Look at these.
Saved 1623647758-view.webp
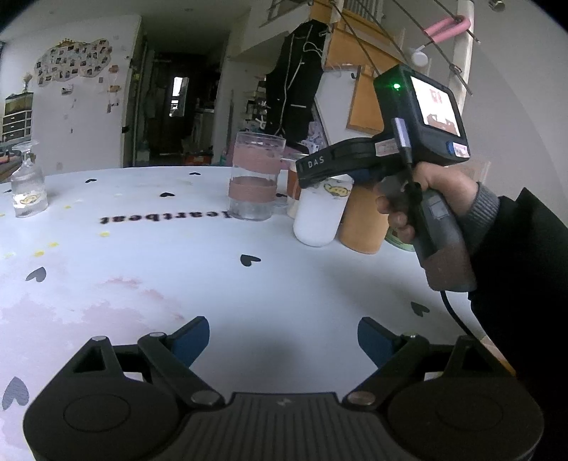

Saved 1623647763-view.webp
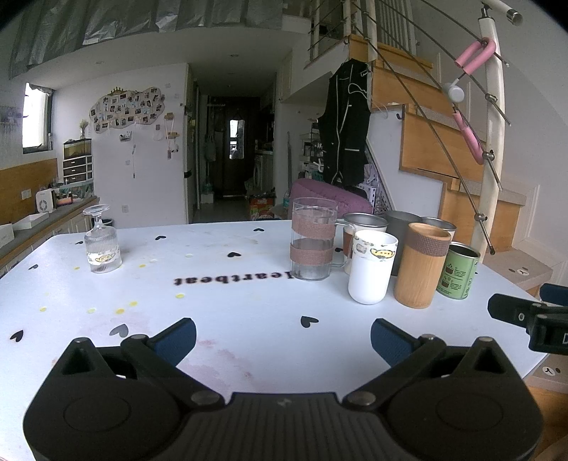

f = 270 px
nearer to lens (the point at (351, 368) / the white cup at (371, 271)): the point at (351, 368)
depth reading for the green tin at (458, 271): 0.361m
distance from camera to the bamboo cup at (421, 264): 0.329m
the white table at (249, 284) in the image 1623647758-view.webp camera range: 0.255m
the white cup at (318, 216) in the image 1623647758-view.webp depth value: 0.320m
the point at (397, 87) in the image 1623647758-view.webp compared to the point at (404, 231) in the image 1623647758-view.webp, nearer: the point at (397, 87) in the image 1623647758-view.webp
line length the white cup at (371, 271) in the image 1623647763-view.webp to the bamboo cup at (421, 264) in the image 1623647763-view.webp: 0.074m
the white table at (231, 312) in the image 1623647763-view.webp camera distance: 0.338m
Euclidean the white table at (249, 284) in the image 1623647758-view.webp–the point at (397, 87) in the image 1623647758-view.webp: 0.215m
